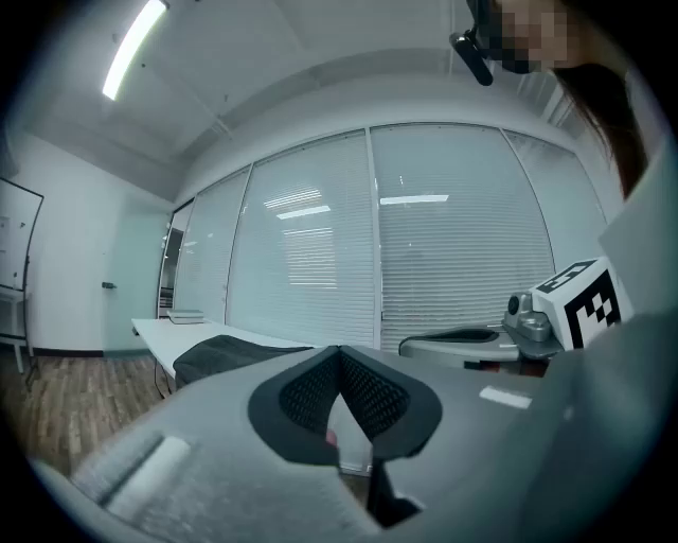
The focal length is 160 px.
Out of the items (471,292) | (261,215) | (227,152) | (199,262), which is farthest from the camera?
(227,152)

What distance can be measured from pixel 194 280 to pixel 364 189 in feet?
5.769

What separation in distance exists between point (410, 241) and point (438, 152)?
27.86 inches

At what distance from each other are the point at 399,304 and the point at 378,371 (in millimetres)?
758

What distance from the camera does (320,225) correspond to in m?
0.969

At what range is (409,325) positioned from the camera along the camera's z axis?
2.389 feet

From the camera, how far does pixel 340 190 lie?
0.978 m

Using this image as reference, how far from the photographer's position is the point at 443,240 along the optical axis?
0.753m

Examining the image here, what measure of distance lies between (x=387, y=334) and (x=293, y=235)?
0.805 meters

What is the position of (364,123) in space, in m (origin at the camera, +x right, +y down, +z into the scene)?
(0.210, -1.186, 1.029)

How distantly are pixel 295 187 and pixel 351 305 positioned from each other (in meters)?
0.931

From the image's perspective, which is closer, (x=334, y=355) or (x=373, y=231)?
(x=334, y=355)

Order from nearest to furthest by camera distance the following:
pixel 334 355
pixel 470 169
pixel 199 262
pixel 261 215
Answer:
1. pixel 334 355
2. pixel 470 169
3. pixel 261 215
4. pixel 199 262

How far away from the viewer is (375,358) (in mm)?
83

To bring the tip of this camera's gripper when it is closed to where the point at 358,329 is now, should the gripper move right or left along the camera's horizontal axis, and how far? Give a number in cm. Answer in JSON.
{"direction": "right", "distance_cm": 9.3}

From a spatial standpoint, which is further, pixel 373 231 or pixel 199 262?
pixel 199 262

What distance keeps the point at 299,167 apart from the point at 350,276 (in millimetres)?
967

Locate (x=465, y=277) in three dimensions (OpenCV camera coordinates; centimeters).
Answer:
(64.2, 4.3, 68.9)

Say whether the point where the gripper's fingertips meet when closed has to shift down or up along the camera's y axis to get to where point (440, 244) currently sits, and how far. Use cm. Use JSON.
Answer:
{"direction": "up", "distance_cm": 18.2}

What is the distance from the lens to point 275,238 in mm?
1047

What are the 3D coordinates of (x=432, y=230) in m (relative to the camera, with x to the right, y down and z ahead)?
(0.502, -0.206, 0.777)

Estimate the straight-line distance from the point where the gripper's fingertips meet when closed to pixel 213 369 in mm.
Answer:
447

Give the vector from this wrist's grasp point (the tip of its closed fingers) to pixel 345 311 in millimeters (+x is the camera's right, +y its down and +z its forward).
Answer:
(28, 172, 724)

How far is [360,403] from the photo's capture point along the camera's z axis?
75 mm

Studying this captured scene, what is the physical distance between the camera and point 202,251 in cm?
130.5

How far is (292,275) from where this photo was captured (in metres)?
0.959

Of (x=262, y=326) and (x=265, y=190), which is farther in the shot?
(x=265, y=190)
